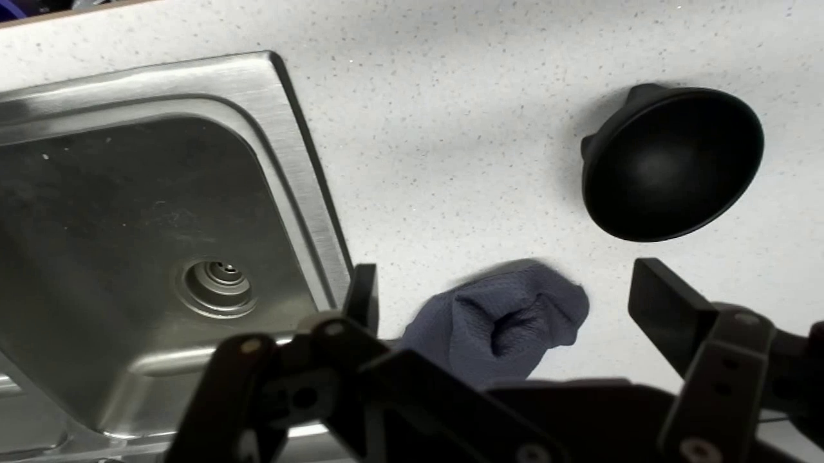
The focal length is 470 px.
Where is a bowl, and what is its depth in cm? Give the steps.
Position in the image: (672, 164)
Endpoints: (583, 162), (761, 162)
Apparent size = 761 − 583 = 178 px
Actual size ≈ 12.6 cm
Depth = focal length × actual size ÷ apparent size = 470 × 12.6 ÷ 178 = 33.3 cm
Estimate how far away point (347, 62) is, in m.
0.339
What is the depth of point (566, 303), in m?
0.470
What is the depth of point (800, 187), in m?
0.417
